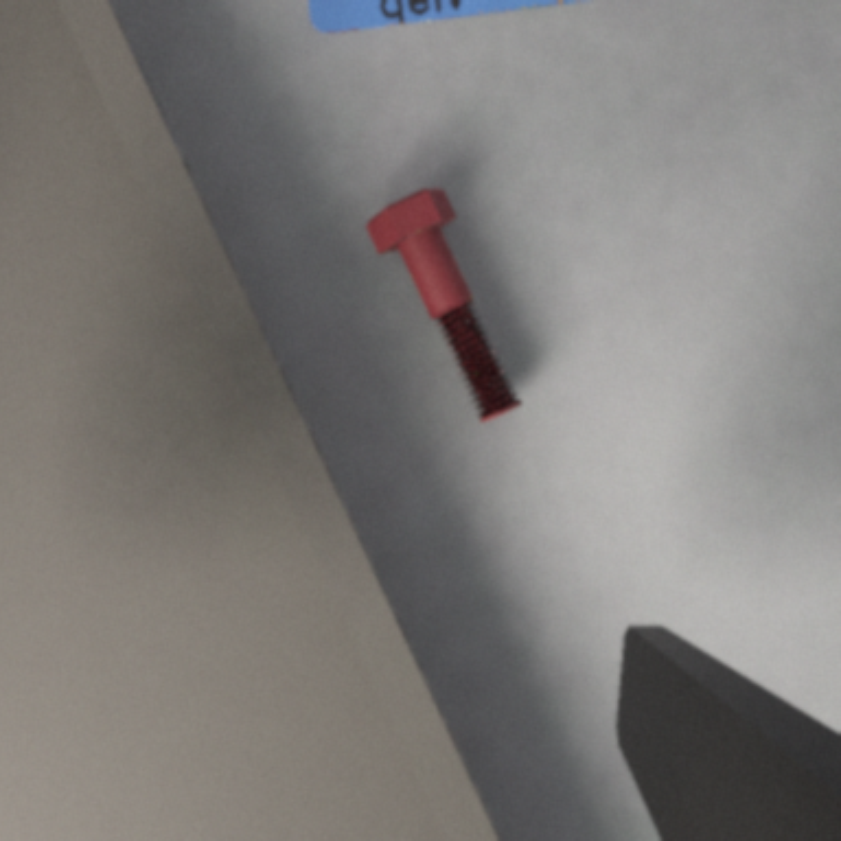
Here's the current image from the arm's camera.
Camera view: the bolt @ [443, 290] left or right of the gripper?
Right, judging by the image.

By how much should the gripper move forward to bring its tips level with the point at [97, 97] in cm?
Roughly 5.2cm.

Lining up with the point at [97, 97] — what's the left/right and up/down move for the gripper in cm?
The move is 3.2cm to the left and 8.3cm up.

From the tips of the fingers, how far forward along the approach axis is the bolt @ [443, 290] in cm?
Around 3.4cm to go.

